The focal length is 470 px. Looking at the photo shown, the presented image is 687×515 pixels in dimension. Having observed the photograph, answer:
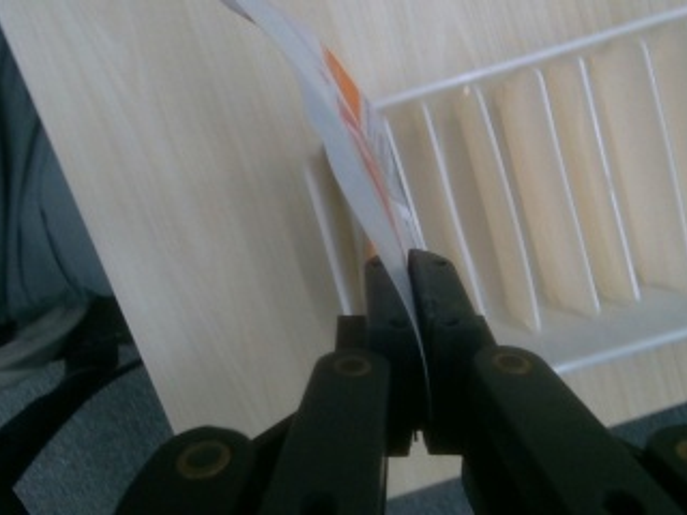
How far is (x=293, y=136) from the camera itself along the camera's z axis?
0.285 metres

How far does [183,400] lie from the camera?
0.997 ft

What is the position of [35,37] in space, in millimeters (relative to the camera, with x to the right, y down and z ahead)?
(-184, -132, 286)

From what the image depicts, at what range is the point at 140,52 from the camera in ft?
0.932

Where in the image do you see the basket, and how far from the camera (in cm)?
(595, 215), 25.4 cm

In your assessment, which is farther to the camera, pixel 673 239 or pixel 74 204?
pixel 74 204

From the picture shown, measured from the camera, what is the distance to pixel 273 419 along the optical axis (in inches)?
11.88

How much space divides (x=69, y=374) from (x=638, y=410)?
0.565 metres

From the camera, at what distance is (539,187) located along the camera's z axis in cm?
26.1

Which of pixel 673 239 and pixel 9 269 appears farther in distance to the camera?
pixel 9 269

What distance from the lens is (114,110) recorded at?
28.9 cm

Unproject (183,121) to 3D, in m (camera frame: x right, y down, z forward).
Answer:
(-0.097, -0.083, 0.287)

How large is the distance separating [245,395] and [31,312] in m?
0.244

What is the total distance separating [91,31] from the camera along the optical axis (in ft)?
0.931

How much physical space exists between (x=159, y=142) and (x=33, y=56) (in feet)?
0.297

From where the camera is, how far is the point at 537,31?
0.271 meters

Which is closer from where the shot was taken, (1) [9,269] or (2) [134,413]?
(1) [9,269]

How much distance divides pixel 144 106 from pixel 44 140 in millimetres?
134
